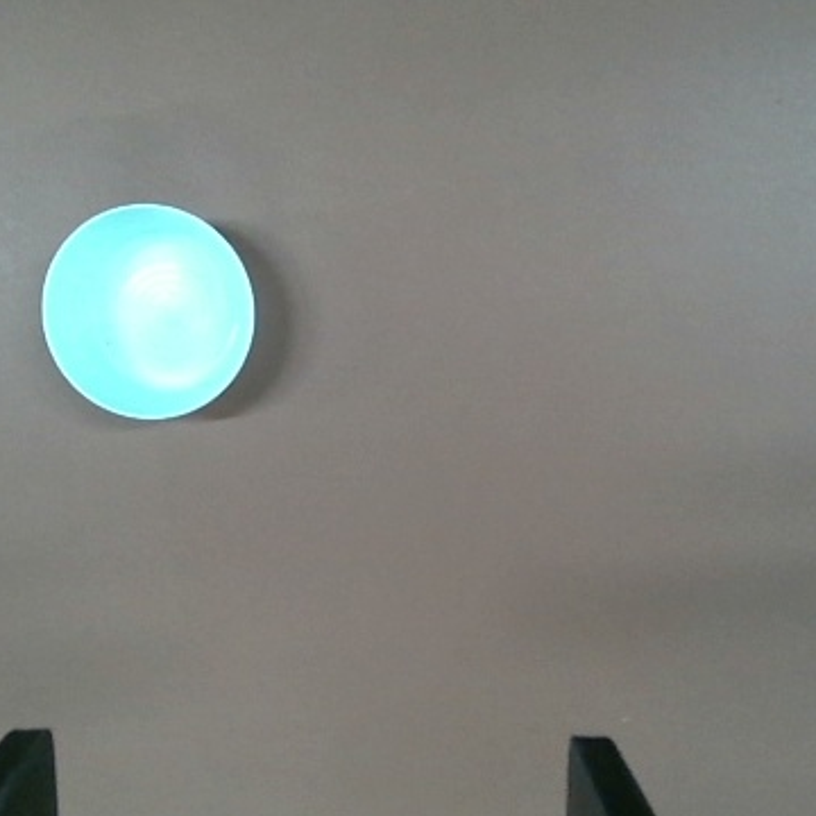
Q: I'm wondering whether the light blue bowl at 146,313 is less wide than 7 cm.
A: No.
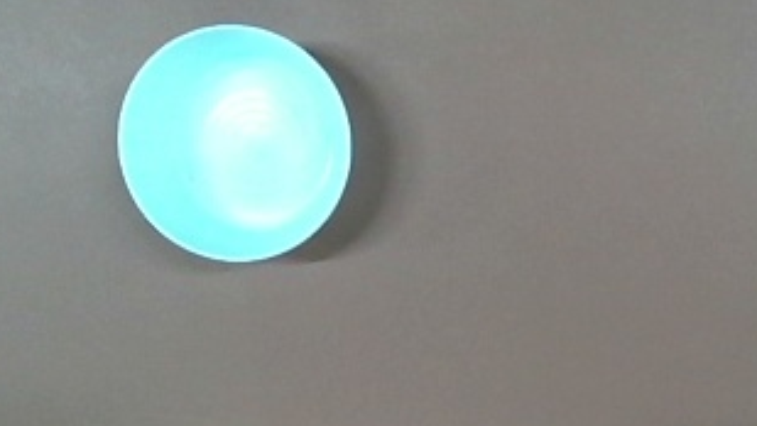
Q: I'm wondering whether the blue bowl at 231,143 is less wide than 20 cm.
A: Yes.
